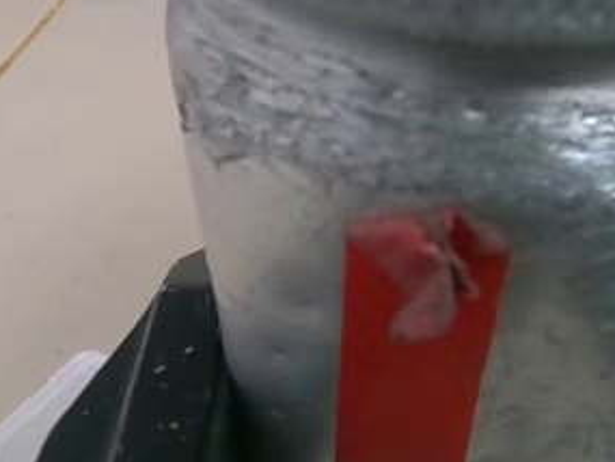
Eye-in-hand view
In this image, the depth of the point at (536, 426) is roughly 61 mm.
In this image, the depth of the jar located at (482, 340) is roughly 57 mm.
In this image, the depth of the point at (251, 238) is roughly 60 mm.
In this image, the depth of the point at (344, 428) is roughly 62 mm.
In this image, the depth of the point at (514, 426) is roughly 60 mm.
